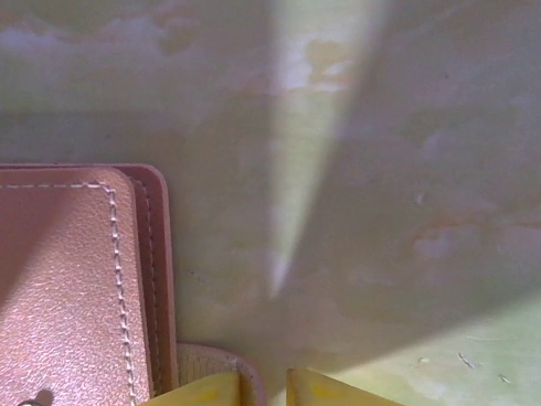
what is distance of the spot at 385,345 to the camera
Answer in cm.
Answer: It's about 9.2 centimeters away.
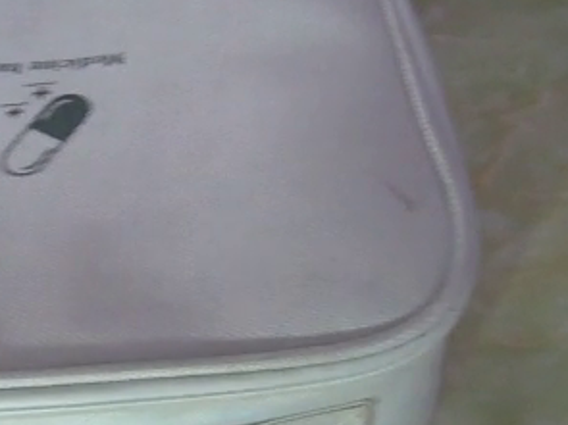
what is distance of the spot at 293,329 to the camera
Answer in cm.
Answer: It's about 18.8 centimeters away.
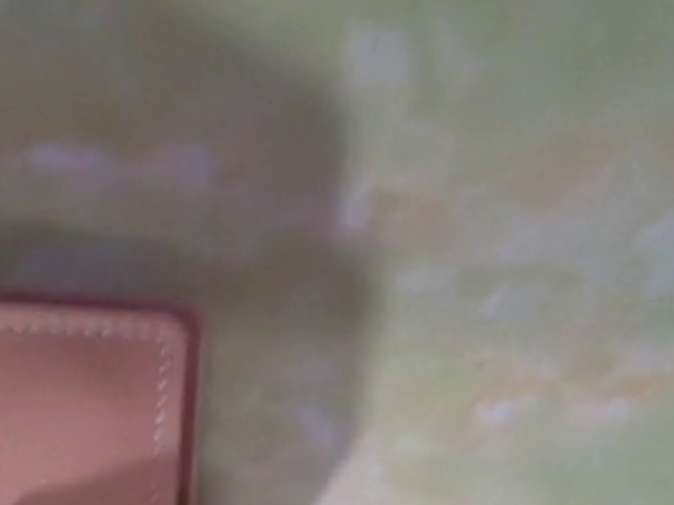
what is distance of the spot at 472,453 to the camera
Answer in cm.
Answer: It's about 16.5 centimeters away.
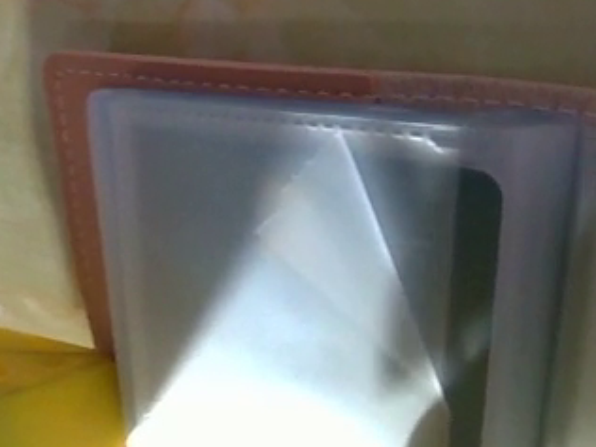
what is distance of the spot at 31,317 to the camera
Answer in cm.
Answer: It's about 15.2 centimeters away.
